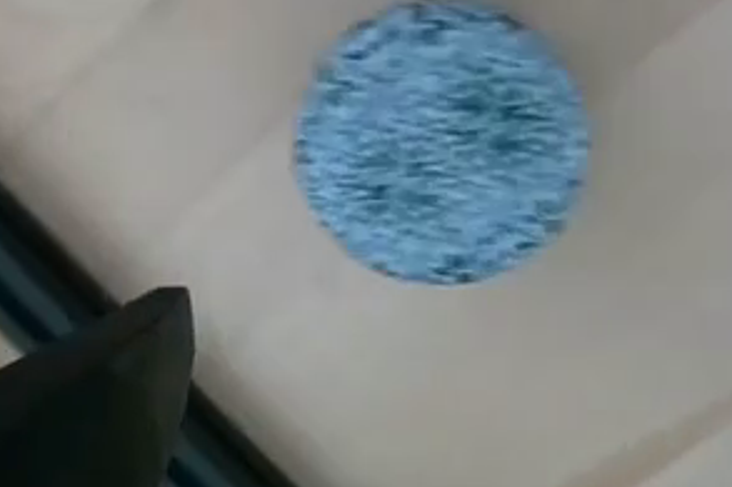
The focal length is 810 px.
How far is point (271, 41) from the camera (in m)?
0.206
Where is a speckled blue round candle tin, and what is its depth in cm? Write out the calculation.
Location: (443, 143)
Edge pixels: (397, 279), (488, 6)
Apparent size = √((488 - 397)² + (279 - 6)²) = 288 px
Actual size ≈ 6.1 cm
Depth = focal length · actual size / apparent size = 810 · 6.1 / 288 = 17.2 cm
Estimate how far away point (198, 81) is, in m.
0.211
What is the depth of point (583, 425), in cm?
22.4
